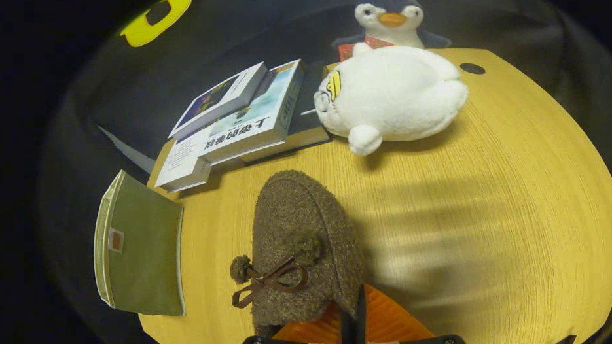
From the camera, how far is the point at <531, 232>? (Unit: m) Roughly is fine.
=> 0.13
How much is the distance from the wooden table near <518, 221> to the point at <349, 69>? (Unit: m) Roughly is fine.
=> 0.29
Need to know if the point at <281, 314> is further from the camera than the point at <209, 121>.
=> No.
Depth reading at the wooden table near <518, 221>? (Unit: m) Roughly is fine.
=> 0.15
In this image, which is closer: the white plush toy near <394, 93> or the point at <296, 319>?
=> point at <296, 319>
